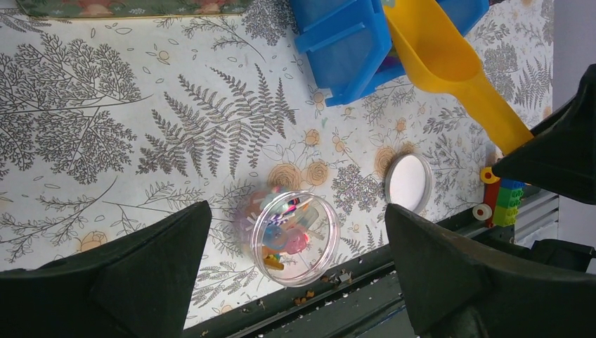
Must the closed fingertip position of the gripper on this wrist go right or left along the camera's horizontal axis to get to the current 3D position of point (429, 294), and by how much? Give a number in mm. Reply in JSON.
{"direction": "right", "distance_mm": 45}

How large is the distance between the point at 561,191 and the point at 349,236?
0.679ft

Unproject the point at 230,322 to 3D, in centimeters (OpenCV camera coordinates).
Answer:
(-7.2, 15.8, 31.6)

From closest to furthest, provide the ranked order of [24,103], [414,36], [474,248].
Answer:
[474,248], [24,103], [414,36]

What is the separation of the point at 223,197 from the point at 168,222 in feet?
0.571

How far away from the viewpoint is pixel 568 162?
0.225 meters

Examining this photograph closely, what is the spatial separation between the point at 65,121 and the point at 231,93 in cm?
13.0

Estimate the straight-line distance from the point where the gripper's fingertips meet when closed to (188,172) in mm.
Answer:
153

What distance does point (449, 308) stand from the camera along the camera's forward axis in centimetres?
8.5

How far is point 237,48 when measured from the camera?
28.0 cm

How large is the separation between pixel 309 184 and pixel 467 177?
301mm

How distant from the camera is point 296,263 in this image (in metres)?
0.328

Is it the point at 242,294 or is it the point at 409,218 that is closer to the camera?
the point at 409,218

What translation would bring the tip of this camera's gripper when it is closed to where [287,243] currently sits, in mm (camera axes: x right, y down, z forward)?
(-9, 44, 120)

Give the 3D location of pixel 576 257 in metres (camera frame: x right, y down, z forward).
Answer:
(0.361, 0.111, 0.389)

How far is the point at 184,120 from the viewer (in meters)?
0.262

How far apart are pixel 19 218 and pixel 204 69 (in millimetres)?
177

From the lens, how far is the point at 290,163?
0.318 meters

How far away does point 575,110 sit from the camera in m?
0.199

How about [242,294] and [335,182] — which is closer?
[242,294]

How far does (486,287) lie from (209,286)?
0.867 ft

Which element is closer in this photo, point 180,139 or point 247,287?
point 180,139

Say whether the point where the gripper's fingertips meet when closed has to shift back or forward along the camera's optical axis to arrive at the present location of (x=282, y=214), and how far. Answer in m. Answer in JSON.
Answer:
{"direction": "forward", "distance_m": 0.111}

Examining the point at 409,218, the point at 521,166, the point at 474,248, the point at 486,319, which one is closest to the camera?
the point at 486,319

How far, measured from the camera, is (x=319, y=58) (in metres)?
0.299

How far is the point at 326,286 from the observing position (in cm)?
37.8

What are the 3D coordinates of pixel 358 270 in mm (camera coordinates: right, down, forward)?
(79, 131, 405)
